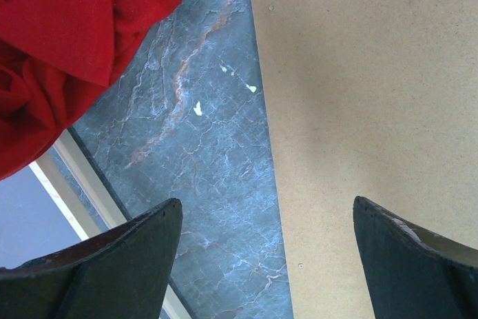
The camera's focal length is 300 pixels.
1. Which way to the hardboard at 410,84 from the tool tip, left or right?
right
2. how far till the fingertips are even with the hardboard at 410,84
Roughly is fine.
0.07 metres
